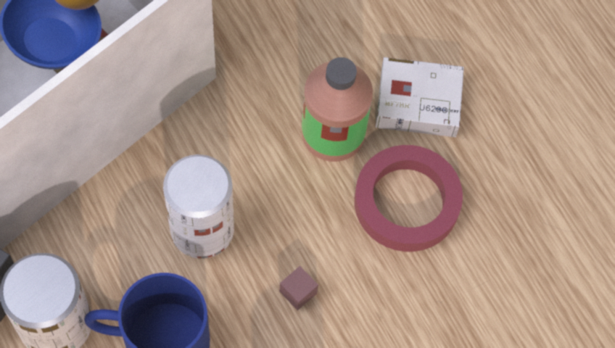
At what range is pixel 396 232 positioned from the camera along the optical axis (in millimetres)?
1330

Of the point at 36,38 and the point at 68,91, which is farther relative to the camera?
the point at 36,38

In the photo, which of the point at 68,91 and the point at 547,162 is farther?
the point at 547,162

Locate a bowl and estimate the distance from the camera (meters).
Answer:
[48,32], 1.327 meters

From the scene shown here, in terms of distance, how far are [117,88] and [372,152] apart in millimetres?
293

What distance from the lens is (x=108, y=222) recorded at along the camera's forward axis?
1.348 meters

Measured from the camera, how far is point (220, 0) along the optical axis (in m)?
1.461

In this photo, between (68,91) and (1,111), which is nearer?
(68,91)

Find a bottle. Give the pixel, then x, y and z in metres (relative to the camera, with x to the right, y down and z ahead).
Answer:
(336, 109), at (0.029, -0.064, 1.290)

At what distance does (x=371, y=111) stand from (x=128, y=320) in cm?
35.4

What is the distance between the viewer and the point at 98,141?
131.7 centimetres

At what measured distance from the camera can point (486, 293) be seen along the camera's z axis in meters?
1.333

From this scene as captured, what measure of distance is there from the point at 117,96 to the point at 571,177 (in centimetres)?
49.0

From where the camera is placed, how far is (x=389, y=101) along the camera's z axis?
4.548 feet

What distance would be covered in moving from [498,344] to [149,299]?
355mm

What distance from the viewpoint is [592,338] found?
1318 mm

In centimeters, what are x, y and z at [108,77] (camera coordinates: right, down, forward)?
(-18.9, -9.2, 122.8)

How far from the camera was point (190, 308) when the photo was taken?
1305 millimetres

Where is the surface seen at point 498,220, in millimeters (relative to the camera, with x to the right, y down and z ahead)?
(202, 49, 1366)
